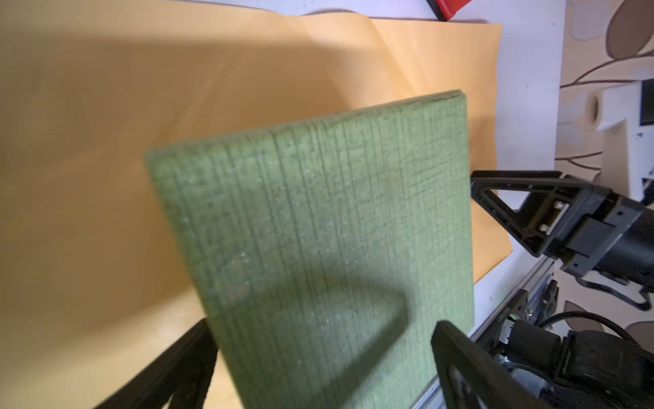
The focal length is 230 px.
Relative to the jaws, the side-to-side position of the box at <336, 230> is 4 mm to the right.
